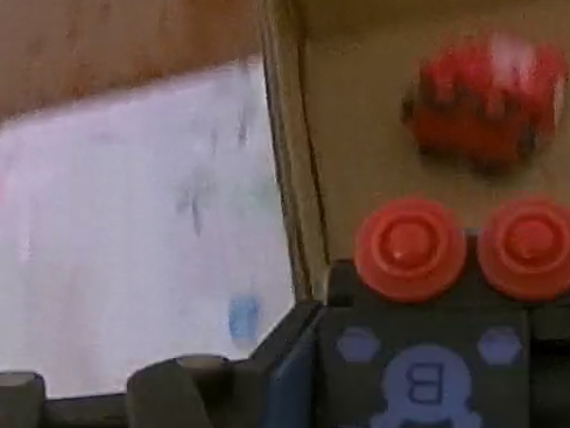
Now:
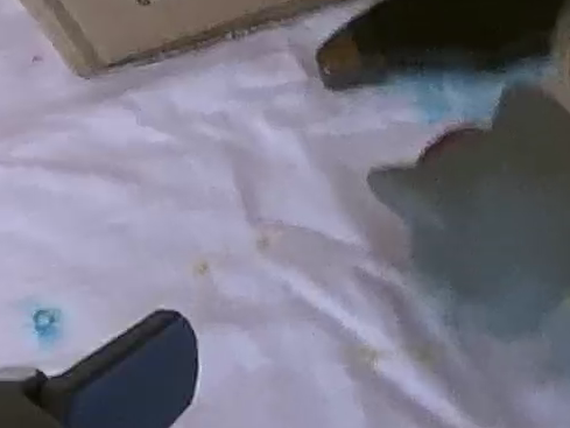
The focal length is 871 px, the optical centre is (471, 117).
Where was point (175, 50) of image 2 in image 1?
out of view
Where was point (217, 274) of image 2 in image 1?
out of view
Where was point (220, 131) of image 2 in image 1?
out of view
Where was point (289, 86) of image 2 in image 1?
out of view
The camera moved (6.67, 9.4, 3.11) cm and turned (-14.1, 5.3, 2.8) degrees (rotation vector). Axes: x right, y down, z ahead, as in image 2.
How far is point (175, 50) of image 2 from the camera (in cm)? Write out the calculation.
Match in image 1: out of view, so can't triangulate
Depth ≈ 22.7 cm
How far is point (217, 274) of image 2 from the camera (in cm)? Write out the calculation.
Match in image 1: out of view, so can't triangulate
Depth ≈ 19.9 cm
